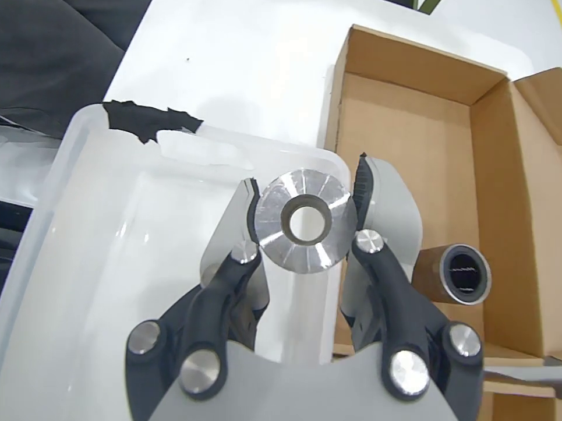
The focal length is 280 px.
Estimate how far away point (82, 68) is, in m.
0.412
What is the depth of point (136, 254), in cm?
25.4
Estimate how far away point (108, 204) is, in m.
0.253
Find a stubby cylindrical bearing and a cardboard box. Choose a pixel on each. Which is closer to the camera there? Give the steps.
Stubby cylindrical bearing: pixel (455, 273), depth ≈ 25.6 cm
Cardboard box: pixel (493, 160), depth ≈ 33.6 cm
Comparison: 25.6 < 33.6
Closer to the camera: stubby cylindrical bearing
